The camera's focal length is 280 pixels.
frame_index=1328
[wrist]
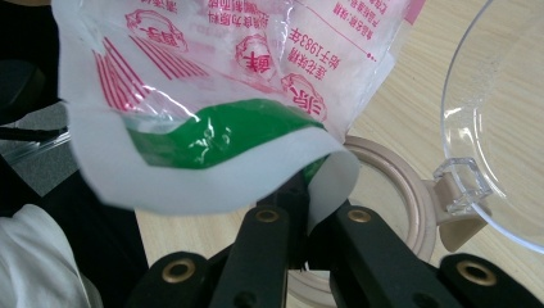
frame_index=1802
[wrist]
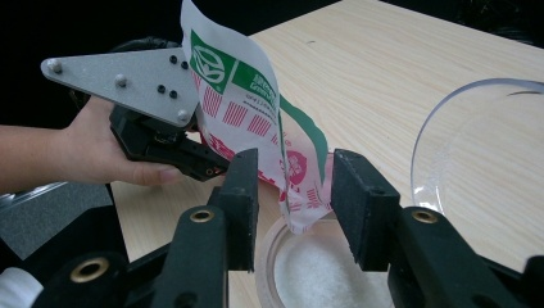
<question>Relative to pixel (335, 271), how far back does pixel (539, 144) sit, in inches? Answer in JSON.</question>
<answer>{"value_in": 4.8}</answer>
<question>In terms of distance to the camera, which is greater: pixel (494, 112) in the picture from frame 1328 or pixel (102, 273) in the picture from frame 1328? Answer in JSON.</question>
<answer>{"value": "pixel (102, 273) in the picture from frame 1328"}</answer>
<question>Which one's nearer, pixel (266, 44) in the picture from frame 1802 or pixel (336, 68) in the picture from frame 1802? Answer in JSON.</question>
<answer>{"value": "pixel (336, 68) in the picture from frame 1802"}</answer>
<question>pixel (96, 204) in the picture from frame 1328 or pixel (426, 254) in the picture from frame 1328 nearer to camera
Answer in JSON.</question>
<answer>{"value": "pixel (426, 254) in the picture from frame 1328"}</answer>
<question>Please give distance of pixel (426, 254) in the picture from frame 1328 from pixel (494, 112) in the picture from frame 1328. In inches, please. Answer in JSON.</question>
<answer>{"value_in": 8.1}</answer>
